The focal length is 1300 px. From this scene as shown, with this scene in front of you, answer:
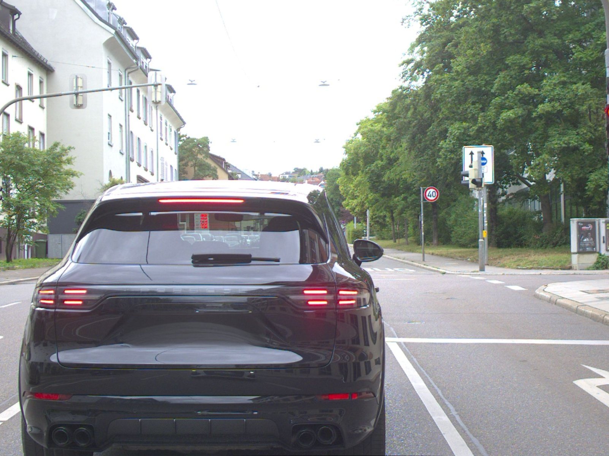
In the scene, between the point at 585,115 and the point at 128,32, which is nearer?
the point at 585,115

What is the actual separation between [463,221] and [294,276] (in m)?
67.6

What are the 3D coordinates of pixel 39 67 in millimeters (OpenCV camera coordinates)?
(-13163, -7953, 65008)

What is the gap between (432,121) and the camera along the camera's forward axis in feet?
187

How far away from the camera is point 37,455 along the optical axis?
22.9ft

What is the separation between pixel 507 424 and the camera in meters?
9.41

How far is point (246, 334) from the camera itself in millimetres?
6510

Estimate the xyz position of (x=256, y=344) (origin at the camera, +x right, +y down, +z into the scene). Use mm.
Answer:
(-237, 566, 6408)

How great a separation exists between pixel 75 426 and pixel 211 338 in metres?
0.80

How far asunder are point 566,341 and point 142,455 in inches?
379

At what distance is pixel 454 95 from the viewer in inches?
1860

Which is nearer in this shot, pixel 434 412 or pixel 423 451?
pixel 423 451

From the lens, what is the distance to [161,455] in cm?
665

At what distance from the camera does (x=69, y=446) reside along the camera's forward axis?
657 centimetres

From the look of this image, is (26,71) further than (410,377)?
Yes

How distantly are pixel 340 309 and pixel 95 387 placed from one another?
1.28 metres

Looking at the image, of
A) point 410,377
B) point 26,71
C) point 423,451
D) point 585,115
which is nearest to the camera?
point 423,451

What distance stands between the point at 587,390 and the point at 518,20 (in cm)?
3361

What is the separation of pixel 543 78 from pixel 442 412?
35.7 m

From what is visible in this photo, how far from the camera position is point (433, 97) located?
5658 cm

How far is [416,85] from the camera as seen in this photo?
6041 centimetres

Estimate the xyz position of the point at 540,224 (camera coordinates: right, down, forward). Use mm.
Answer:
(10116, -130, 55705)

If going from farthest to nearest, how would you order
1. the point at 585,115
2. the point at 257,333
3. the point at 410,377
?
1. the point at 585,115
2. the point at 410,377
3. the point at 257,333
